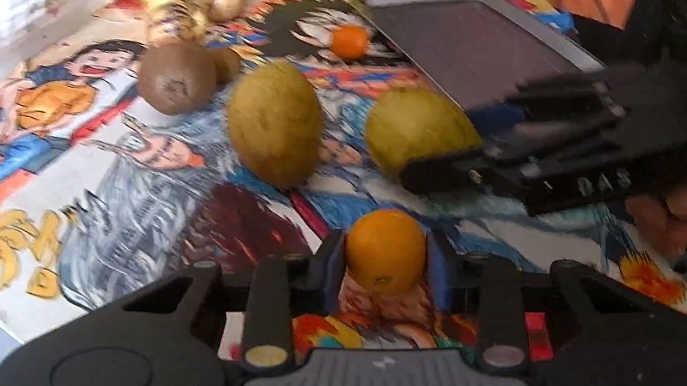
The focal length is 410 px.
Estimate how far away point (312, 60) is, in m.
0.34
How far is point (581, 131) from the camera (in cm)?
15.8
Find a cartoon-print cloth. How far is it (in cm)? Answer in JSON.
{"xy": [70, 209], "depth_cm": 15.8}
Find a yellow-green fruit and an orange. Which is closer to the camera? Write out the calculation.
Yellow-green fruit: at (273, 113), depth ≈ 19.2 cm
Orange: at (386, 245), depth ≈ 13.7 cm
Depths: 13.7 < 19.2
Closer to the camera: orange
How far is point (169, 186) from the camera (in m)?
0.19
